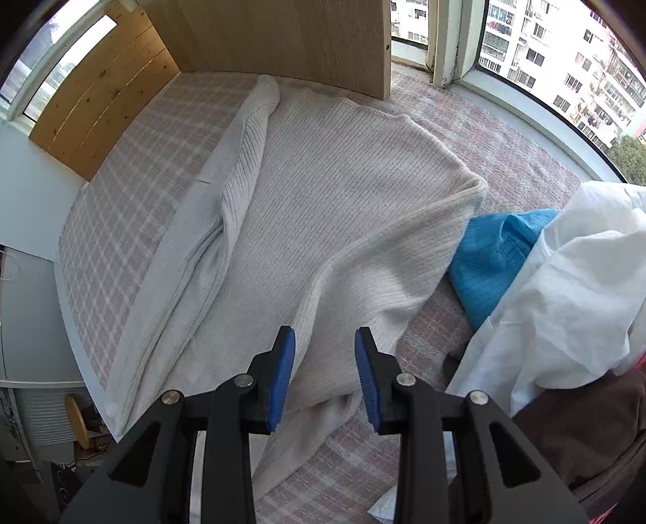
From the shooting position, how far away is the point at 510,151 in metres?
0.165

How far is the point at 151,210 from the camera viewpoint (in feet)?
0.849

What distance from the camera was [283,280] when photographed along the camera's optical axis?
0.192 meters

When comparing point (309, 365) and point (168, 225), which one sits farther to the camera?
point (168, 225)

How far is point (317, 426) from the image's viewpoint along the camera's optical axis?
16.2 centimetres

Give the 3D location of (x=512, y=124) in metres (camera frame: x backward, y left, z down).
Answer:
(-0.167, -0.195, -0.150)

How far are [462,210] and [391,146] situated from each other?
3.35 inches

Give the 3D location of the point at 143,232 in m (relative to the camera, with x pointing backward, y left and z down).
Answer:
(-0.255, 0.230, -0.047)

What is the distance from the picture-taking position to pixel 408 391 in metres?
0.071

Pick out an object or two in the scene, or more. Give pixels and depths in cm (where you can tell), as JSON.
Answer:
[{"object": "pale grey wall", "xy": [24, 201]}, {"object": "pink-and-white checked cloth", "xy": [133, 169], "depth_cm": 30.0}, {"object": "light wooden panel", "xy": [282, 36]}, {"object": "round wooden stool", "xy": [76, 419]}, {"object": "knotty pine board", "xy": [105, 96]}]

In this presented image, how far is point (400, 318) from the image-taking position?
6.49 inches

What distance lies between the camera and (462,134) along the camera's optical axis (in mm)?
179

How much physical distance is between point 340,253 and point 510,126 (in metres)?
0.225

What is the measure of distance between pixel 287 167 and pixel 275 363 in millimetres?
180

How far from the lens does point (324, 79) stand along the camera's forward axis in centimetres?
22.7

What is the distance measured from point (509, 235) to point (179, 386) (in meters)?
0.318
